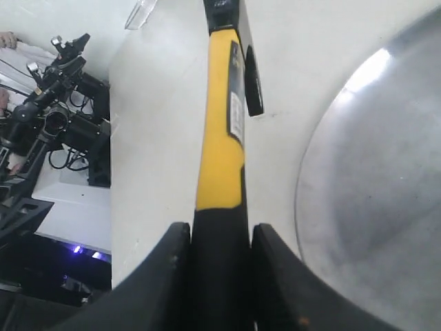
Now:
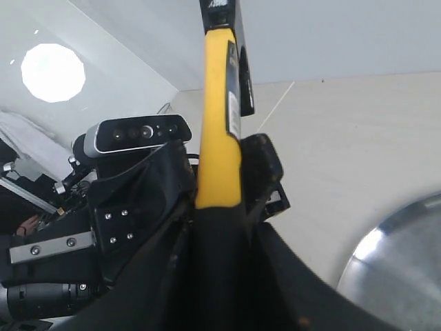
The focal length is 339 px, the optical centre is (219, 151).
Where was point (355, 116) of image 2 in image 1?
out of view
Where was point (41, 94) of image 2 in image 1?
out of view
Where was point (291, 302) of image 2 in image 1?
on the gripper
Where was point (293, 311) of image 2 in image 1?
on the gripper
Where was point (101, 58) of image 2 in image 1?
out of view
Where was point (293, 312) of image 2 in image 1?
on the gripper
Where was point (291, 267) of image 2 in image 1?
on the gripper
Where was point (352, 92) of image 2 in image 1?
out of view
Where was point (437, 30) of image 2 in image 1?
out of view
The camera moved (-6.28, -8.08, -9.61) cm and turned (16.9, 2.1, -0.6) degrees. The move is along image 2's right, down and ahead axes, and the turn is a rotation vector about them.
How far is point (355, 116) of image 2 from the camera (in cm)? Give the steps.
Match in image 1: out of view, so can't triangulate
Estimated depth ≈ 59.4 cm
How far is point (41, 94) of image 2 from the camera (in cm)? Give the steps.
Match in image 1: out of view, so can't triangulate
Estimated depth ≈ 161.2 cm
